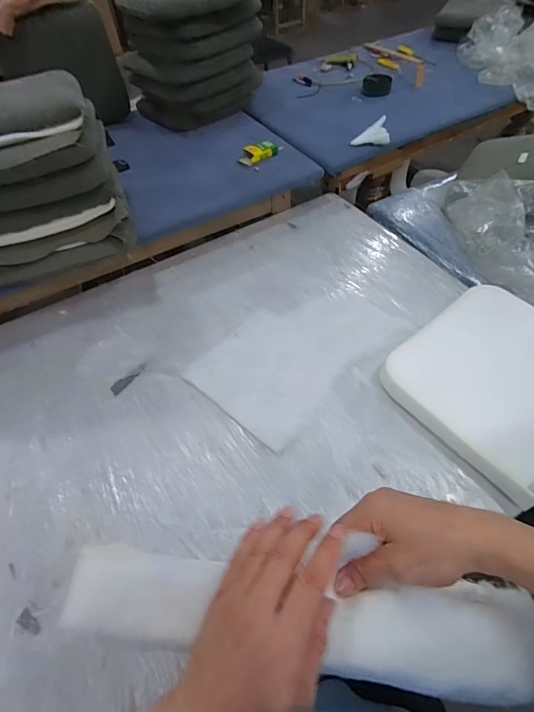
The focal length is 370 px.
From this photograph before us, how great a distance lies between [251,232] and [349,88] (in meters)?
1.011

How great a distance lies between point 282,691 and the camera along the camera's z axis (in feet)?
0.778

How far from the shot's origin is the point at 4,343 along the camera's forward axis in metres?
1.104

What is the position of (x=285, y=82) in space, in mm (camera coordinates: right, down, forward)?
(92, -1349, 1804)

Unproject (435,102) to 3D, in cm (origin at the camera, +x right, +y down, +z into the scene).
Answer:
(82.2, -124.0, 178.9)

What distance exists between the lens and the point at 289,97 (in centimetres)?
171.4

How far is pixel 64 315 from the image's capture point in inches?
46.34

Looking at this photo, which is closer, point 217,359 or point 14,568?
point 14,568

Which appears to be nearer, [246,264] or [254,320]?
[254,320]

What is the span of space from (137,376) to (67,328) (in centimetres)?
31.9

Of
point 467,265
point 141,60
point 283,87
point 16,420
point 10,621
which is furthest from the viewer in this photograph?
point 283,87

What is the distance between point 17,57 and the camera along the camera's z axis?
1.410 meters

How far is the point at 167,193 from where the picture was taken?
53.36 inches

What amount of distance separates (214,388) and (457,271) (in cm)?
85.4

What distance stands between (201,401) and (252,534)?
63.8 centimetres

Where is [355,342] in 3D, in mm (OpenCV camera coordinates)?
(250, -38, 1037)

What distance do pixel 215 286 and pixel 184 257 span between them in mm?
206

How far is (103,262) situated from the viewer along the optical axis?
4.095ft

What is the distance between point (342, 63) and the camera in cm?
193.6

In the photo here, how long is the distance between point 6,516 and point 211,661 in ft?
2.521

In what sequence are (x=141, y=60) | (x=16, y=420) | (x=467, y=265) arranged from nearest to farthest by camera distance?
1. (x=16, y=420)
2. (x=467, y=265)
3. (x=141, y=60)

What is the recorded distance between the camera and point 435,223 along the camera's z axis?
1308 mm

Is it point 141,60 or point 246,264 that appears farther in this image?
point 141,60
